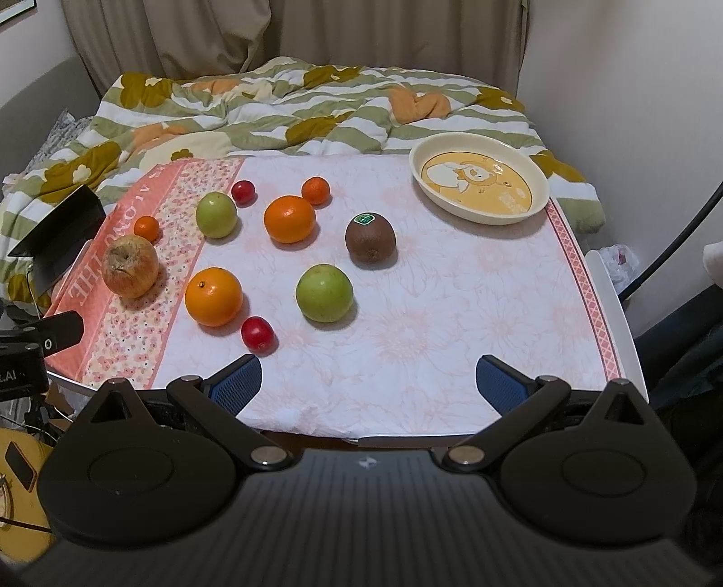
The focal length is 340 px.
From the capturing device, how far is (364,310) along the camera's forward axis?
1.083 ft

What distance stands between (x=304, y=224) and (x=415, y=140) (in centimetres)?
65.3

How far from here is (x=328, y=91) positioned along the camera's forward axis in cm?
105.0

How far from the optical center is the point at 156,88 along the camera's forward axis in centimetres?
90.3

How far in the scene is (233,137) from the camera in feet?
2.728

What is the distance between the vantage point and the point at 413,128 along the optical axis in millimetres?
916

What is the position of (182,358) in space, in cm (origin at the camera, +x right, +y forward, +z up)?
(-18.0, 29.1, -7.7)

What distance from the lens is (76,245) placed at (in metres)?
0.652

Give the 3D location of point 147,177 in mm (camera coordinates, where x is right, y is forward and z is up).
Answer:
(-368, 464, 174)

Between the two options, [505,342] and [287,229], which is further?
[287,229]

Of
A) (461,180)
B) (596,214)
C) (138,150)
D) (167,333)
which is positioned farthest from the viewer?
(138,150)

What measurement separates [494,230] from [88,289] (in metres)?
0.523

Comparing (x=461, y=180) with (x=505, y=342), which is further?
(x=461, y=180)

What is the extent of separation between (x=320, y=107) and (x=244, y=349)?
89.7cm

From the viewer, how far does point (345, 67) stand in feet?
4.094

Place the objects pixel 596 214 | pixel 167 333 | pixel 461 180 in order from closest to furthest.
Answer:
pixel 167 333, pixel 461 180, pixel 596 214

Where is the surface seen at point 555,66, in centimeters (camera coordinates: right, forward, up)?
(69.2, 90.3, 78.3)

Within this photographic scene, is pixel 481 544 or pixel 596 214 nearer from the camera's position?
pixel 481 544

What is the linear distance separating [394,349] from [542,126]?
1237mm

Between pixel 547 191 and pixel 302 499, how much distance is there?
466 millimetres

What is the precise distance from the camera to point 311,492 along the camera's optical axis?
0.047 metres

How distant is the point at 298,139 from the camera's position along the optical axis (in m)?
0.844

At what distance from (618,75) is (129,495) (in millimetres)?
1122
